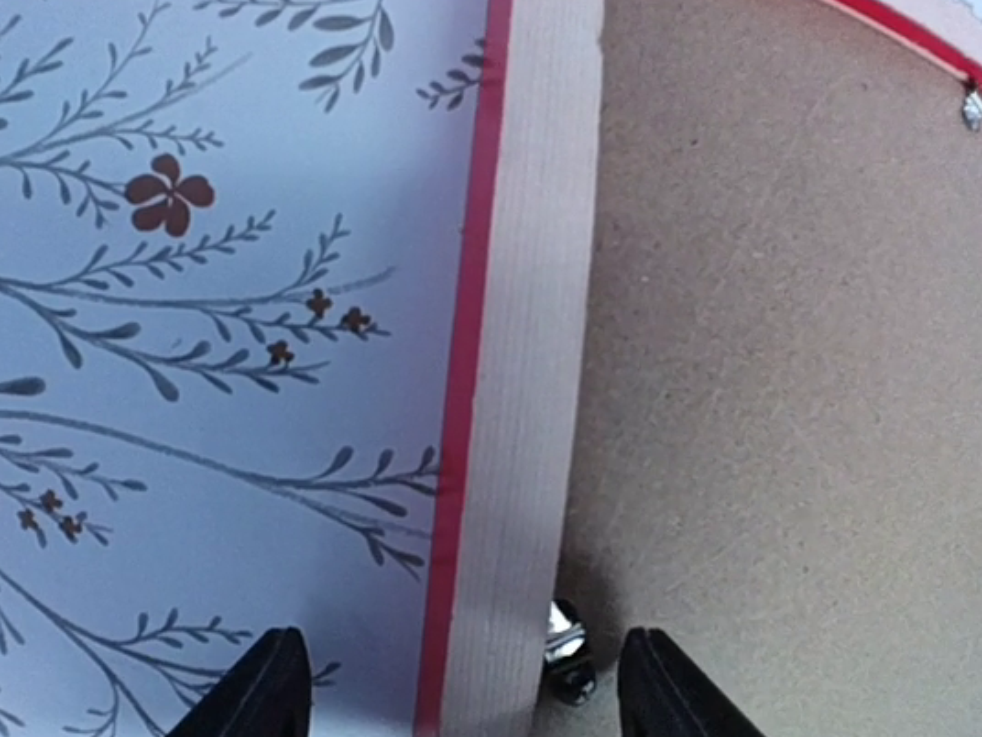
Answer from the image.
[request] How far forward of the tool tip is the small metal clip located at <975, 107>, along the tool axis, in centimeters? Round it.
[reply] 8 centimetres
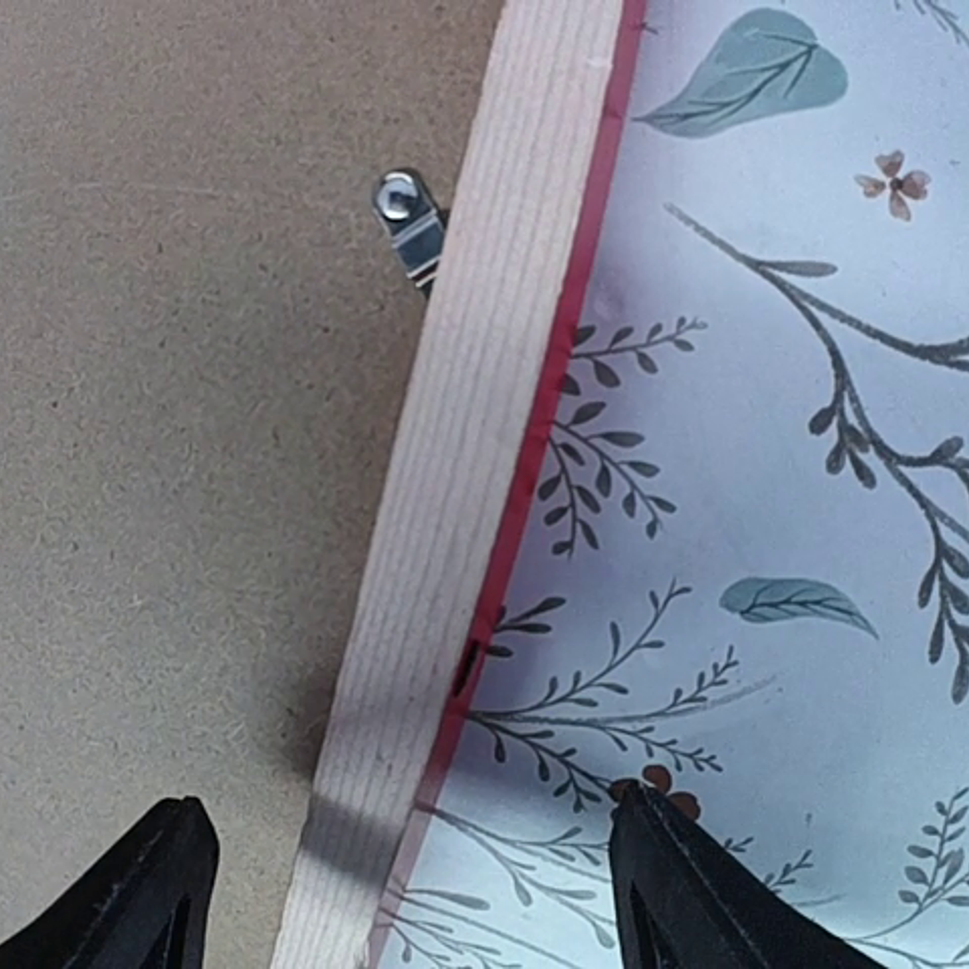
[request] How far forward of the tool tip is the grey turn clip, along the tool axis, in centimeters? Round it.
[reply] 4 centimetres
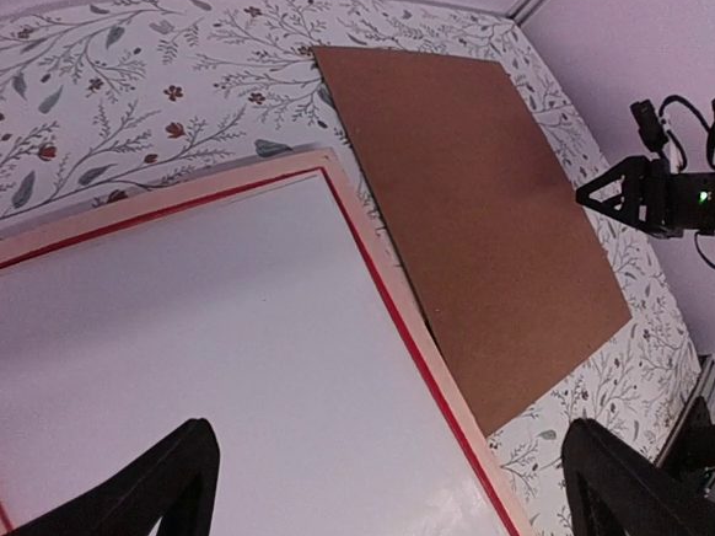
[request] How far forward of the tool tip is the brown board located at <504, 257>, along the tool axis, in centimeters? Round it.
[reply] 29 centimetres
